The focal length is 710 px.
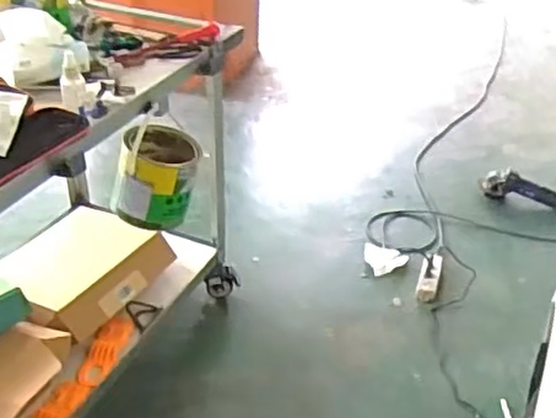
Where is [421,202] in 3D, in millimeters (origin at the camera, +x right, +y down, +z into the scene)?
(485, -23, 2407)

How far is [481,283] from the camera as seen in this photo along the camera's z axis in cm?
200.7

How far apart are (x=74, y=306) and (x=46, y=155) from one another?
0.522 m

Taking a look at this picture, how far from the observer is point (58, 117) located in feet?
4.286

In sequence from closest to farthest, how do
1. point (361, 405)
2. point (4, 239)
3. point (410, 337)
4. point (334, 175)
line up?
point (361, 405)
point (410, 337)
point (4, 239)
point (334, 175)

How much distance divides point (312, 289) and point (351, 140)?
1054 mm

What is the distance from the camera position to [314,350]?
1814mm

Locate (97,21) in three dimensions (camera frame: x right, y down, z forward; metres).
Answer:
(-0.400, -0.415, 1.586)

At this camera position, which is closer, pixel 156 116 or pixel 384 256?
pixel 156 116

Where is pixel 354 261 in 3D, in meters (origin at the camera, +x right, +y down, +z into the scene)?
(0.224, 0.153, 2.098)

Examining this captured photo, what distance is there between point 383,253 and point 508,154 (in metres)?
0.758

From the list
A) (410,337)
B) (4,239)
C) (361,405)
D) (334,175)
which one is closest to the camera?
(361,405)

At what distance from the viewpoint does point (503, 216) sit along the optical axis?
2407 millimetres

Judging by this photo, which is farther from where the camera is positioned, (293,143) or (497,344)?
(293,143)

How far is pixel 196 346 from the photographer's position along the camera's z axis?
181.2cm

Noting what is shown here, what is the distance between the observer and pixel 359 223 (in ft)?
7.505

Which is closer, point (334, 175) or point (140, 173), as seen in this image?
point (140, 173)

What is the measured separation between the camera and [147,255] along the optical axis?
5.792 feet

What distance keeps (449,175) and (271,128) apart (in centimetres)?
78.6

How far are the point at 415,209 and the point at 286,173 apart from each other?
541 mm

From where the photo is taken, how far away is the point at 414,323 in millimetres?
1904

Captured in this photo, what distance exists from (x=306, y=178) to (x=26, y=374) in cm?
147.0

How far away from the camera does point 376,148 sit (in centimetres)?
285.1
